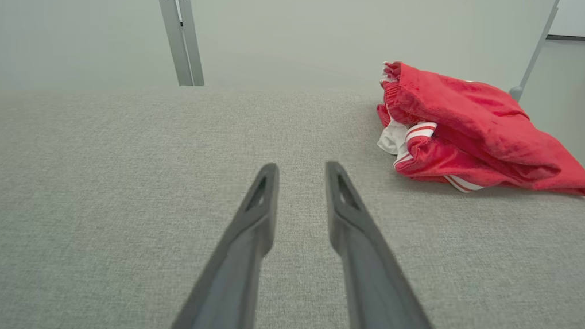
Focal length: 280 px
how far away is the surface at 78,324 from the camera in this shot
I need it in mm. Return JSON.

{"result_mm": 175}

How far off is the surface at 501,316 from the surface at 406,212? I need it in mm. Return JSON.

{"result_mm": 92}

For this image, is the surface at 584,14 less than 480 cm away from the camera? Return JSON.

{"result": true}

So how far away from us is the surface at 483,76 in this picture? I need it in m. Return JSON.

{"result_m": 0.810}

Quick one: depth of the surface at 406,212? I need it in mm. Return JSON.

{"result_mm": 244}

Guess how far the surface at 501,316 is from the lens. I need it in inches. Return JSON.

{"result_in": 7.2}

